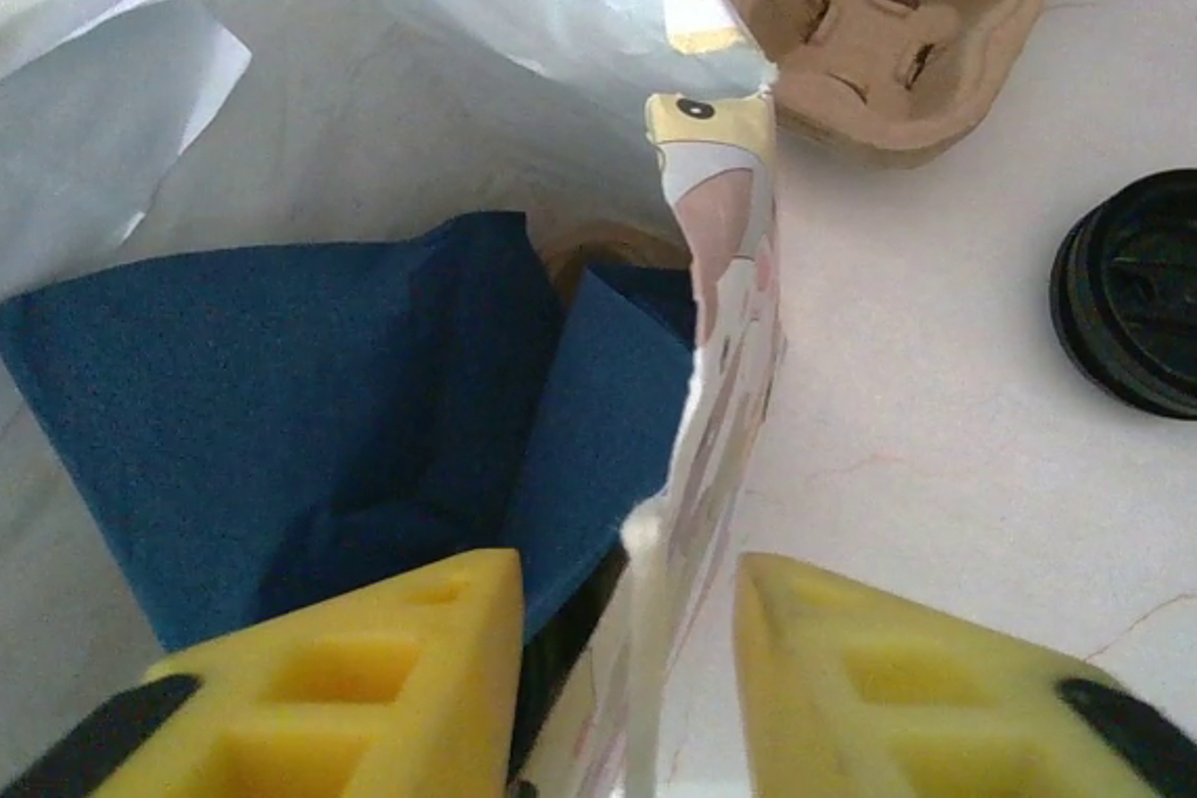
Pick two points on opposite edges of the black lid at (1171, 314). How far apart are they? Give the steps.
Physical span ≈ 8.8 cm
Edge pixels: (1171, 172), (1171, 415)
Span in the image = 415 − 172 = 243 px
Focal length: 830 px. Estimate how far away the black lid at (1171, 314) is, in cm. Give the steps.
Depth = focal length × physical span ÷ span in the image = 830 × 8.8 ÷ 243 = 30.1 cm
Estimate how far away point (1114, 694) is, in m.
0.063
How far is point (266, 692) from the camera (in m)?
0.063
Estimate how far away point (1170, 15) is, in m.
0.354
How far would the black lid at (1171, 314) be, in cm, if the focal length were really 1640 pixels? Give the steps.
Depth = focal length × physical span ÷ span in the image = 1640 × 8.8 ÷ 243 = 59.4 cm
